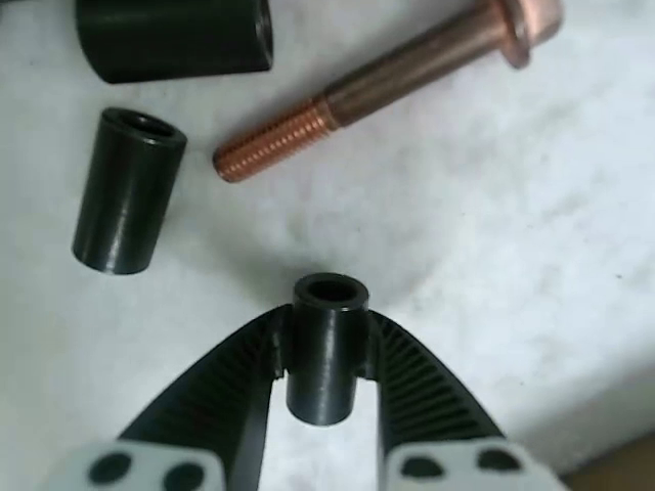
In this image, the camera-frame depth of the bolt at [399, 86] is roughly 10.3 centimetres.
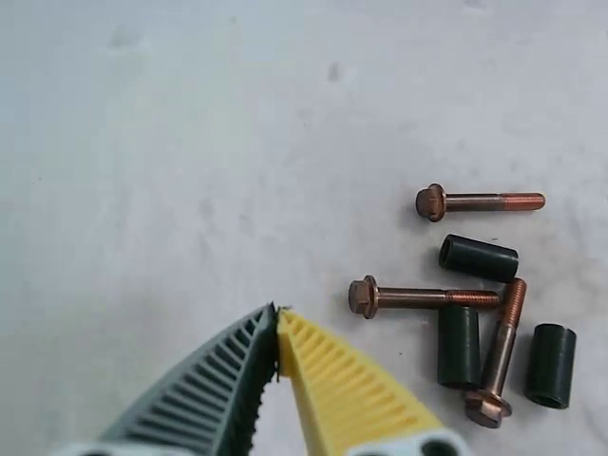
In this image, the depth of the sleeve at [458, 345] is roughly 20.3 centimetres.
